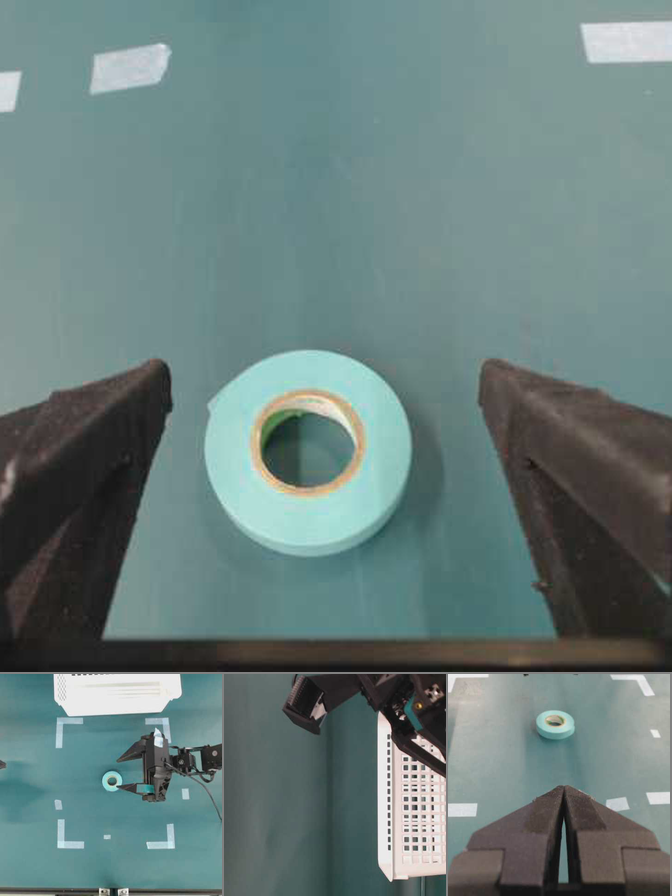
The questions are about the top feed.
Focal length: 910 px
Which is closer to the camera if you compare the point at (45, 221) and the tape at (307, 450)?
The tape at (307, 450)
Say the depth of the point at (97, 174). (Unit: inches)
Approximately 11.4 inches
Which is closer: the point at (319, 394), the point at (444, 160)?
The point at (319, 394)
How far does the point at (225, 403) lie from the point of view of this shot? (Unit: inches)
Approximately 9.4 inches
The point at (588, 288) — depth? (Unit: inches)
Approximately 10.5 inches
Could you estimate how far the point at (316, 366) is from the camera? (Unit: inches)
Approximately 9.6 inches
